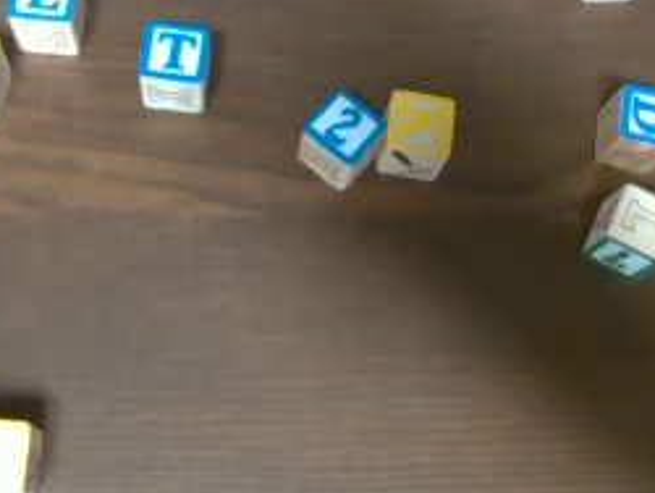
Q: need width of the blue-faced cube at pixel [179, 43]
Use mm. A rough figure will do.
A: 33 millimetres.
